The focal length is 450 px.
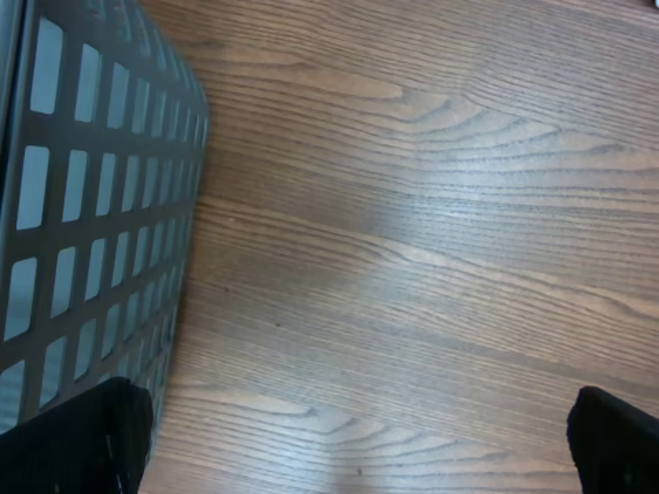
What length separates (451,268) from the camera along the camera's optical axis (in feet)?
1.221

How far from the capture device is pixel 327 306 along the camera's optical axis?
0.384m

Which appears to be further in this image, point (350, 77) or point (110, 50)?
point (350, 77)

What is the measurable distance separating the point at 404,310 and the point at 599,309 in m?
0.168

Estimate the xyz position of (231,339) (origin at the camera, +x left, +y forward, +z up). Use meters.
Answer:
(0.085, 0.395, -0.081)

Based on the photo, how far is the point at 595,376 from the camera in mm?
376

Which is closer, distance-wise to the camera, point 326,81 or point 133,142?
point 133,142

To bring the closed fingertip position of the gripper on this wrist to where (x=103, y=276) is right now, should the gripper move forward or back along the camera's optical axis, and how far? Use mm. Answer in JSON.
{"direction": "forward", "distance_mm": 107}

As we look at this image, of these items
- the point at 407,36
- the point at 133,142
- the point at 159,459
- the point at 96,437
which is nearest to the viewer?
the point at 96,437

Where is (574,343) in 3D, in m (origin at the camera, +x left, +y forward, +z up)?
(-0.213, 0.373, -0.084)

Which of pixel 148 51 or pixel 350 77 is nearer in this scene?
pixel 148 51

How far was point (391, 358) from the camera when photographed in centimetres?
38.7

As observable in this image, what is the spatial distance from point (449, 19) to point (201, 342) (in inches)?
13.33

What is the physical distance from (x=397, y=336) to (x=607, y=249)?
192mm

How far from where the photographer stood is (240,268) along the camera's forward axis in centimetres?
38.5

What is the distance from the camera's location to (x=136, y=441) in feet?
0.328

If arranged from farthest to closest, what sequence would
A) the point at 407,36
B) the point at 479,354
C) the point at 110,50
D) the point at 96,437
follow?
1. the point at 479,354
2. the point at 407,36
3. the point at 110,50
4. the point at 96,437

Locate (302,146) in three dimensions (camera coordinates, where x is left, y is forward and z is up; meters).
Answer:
(0.021, 0.367, 0.082)

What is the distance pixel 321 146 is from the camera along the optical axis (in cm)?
36.6

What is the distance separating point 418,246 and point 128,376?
0.232 meters

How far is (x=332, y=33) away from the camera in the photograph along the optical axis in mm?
354

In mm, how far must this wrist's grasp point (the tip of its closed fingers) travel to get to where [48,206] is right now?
119

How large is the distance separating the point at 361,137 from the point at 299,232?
0.093 metres

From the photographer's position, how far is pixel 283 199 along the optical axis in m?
0.375

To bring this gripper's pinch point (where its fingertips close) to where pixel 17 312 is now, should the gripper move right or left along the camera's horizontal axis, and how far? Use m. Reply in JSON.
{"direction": "left", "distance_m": 0.101}

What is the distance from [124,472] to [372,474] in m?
0.358

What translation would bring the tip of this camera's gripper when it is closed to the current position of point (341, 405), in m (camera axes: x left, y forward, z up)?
(-0.006, 0.301, -0.107)
